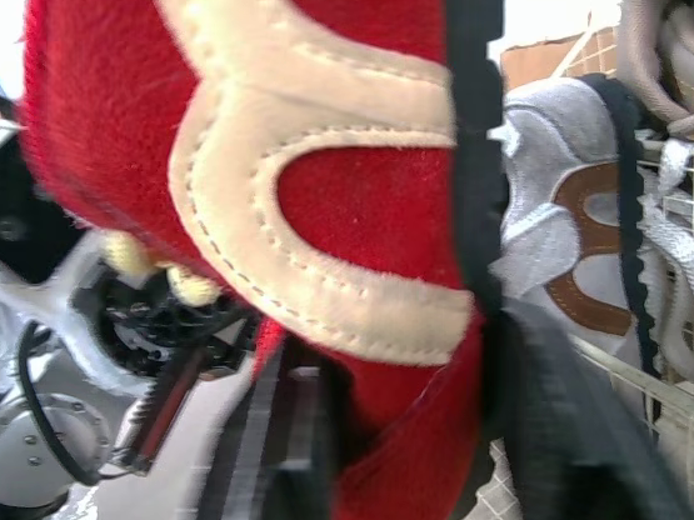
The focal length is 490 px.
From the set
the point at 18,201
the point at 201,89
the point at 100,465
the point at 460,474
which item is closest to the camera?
the point at 201,89

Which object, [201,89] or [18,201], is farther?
[18,201]

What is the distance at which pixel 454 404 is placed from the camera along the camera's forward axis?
0.08m

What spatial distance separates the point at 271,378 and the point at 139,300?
0.378 ft

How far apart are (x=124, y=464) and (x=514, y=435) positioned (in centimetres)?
12.8

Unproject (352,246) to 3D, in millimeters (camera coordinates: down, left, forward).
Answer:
(-2, -1, 67)

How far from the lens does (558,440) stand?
0.06 meters

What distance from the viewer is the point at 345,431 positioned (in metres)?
0.08

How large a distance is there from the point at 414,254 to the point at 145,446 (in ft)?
0.42

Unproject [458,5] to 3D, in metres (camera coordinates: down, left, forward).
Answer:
(-0.033, -0.014, 0.063)

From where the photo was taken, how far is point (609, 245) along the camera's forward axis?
172 mm

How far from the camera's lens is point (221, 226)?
0.06 meters

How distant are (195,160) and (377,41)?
0.089 feet

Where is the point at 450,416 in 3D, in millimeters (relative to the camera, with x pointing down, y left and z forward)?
(26, -17, 79)

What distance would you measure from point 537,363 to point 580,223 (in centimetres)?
12.1

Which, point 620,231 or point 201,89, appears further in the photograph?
point 620,231

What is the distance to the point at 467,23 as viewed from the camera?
64 mm

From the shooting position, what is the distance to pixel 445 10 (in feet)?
0.20

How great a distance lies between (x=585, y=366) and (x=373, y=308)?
0.103 ft

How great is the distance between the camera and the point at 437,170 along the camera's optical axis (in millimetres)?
67

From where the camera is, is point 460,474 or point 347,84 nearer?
point 347,84

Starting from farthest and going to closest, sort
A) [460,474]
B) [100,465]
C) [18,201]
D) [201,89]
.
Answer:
[100,465]
[18,201]
[460,474]
[201,89]

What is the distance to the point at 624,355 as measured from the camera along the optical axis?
18.0cm
